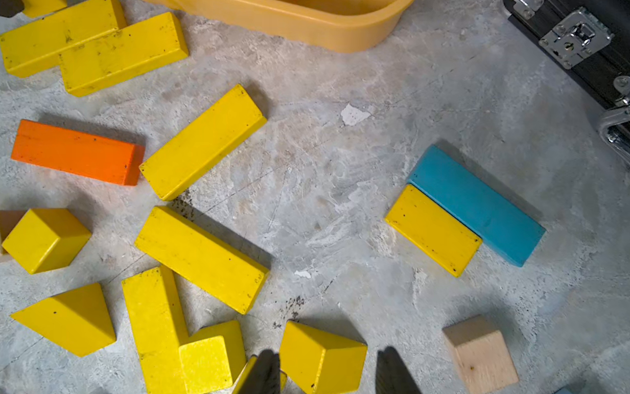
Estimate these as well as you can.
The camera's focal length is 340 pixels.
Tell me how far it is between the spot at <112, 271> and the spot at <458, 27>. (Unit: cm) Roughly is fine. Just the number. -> 30
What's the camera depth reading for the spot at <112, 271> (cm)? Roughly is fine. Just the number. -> 25
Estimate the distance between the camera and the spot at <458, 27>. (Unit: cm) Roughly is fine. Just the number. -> 25
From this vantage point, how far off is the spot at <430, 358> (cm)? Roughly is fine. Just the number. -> 24
